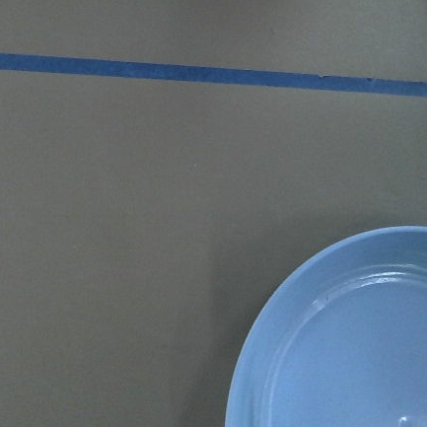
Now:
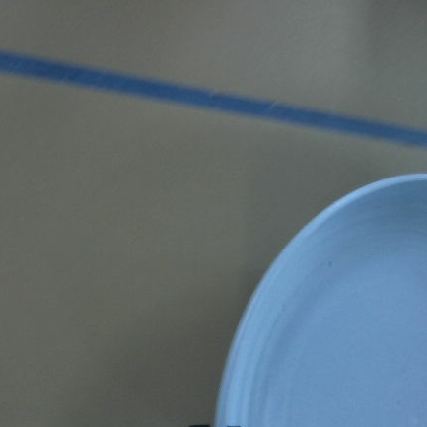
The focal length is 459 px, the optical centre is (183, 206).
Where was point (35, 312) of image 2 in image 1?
[204, 270]
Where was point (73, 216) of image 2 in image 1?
[222, 187]
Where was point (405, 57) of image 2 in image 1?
out of view
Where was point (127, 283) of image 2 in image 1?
[275, 240]
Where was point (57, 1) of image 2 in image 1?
[185, 17]
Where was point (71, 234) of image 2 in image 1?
[223, 202]
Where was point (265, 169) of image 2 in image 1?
[375, 134]
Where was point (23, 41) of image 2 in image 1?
[163, 52]
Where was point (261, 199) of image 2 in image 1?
[376, 160]
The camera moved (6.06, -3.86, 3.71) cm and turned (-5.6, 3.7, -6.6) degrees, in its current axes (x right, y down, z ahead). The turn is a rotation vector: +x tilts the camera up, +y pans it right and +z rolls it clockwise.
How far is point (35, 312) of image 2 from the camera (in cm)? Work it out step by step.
Match in image 1: (204, 270)
Lens distortion: small
Corrected for the turn = (204, 270) rotated by (5.6, -3.7, 6.6) degrees = (169, 225)
Shift in x = 169 - 35 = 134 px
Pixels from centre = 169 - 183 = -14 px
Depth = (focal length * move right - pixels from centre * move ahead) / shift = (459 * 6.06 - (-14) * 3.71) / 134 = (2781.54 - (-51.94)) / 134 = 2833.48 / 134 = 21.1 cm
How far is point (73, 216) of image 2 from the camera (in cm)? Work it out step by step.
Match in image 1: (222, 187)
Lens distortion: small
Corrected for the turn = (222, 187) rotated by (5.6, -3.7, 6.6) degrees = (197, 145)
Shift in x = 197 - 73 = 124 px
Pixels from centre = 197 - 183 = 14 px
Depth = (focal length * move right - pixels from centre * move ahead) / shift = (459 * 6.06 - 14 * 3.71) / 124 = (2781.54 - 51.94) / 124 = 2729.6 / 124 = 22.0 cm
